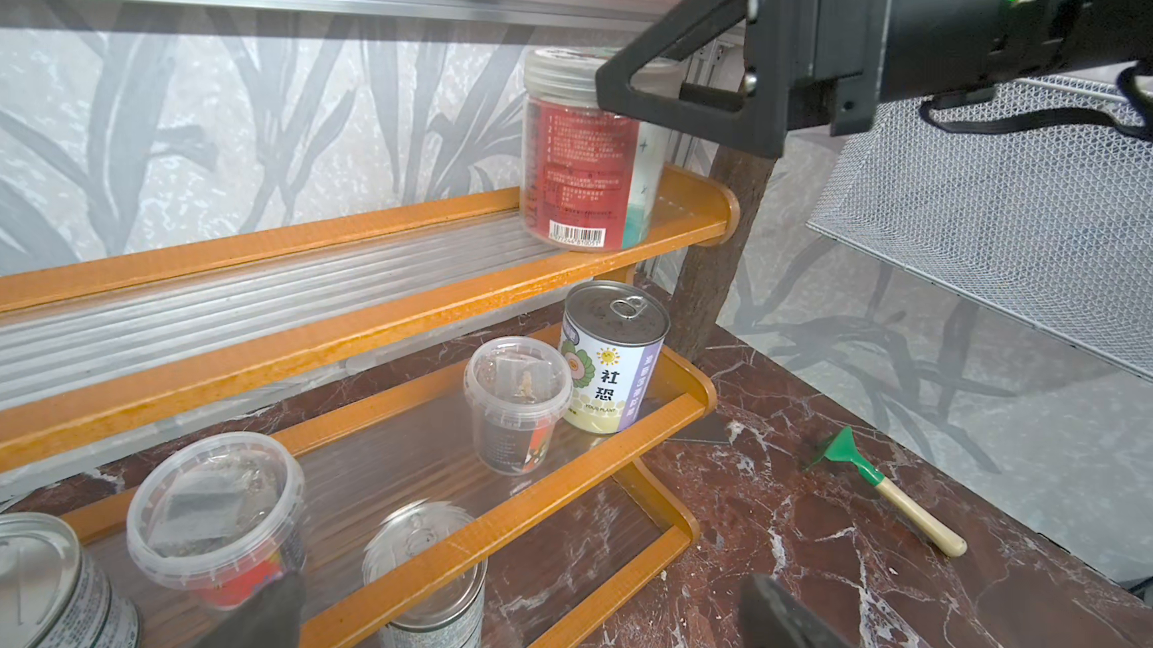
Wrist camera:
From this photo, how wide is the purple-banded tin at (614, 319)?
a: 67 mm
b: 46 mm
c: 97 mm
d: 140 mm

a

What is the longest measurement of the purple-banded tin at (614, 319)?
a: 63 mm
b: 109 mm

b

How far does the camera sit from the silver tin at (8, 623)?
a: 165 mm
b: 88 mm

a

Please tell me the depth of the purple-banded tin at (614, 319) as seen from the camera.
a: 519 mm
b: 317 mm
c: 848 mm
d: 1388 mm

b

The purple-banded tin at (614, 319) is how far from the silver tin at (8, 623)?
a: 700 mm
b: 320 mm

b

